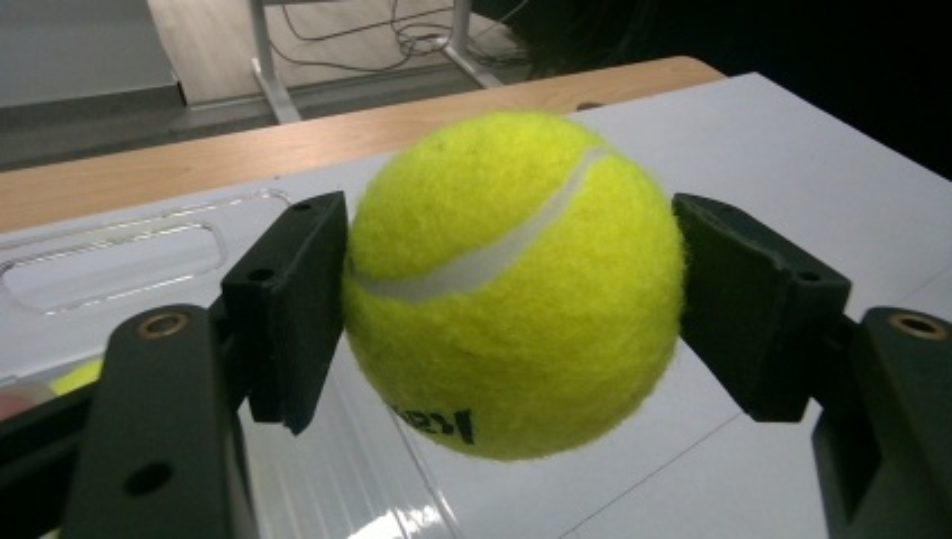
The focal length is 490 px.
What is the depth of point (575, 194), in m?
0.068
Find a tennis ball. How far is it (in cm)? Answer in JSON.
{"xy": [513, 268], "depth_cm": 6.4}
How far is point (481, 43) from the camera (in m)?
2.228
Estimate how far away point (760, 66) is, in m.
1.232
